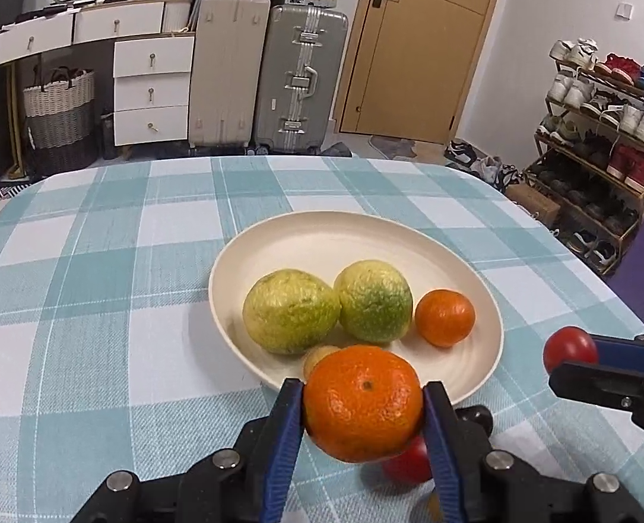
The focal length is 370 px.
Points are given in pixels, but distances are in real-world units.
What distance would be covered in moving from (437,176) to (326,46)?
4.172 ft

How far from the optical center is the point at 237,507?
0.196 feet

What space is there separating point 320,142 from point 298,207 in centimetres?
150.5

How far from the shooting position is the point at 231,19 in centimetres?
135.9

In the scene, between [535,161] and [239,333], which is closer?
[239,333]

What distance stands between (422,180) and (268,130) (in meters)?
1.344

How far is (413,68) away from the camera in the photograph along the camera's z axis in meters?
2.233

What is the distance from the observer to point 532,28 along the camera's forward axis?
181.6 cm

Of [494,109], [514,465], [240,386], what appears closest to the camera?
[514,465]

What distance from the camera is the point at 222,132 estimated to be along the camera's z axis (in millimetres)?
1682

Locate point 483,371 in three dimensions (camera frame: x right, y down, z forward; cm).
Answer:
(10.6, 7.2, 21.6)

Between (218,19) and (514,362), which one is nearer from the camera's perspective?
(514,362)

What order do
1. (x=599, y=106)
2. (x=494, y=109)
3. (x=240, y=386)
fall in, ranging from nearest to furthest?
(x=240, y=386), (x=599, y=106), (x=494, y=109)

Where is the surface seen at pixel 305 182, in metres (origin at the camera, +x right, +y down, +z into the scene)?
(-0.023, -0.103, 0.471)

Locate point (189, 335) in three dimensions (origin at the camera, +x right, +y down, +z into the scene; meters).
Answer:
(-0.094, 0.050, 0.241)

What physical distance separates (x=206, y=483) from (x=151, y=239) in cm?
30.8

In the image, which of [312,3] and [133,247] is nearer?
[133,247]

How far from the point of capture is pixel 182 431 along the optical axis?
182 mm

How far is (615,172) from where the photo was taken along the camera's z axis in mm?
1296

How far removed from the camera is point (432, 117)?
2.520 metres

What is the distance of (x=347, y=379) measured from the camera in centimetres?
9.5

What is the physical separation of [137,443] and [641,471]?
364 mm

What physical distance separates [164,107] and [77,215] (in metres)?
1.463
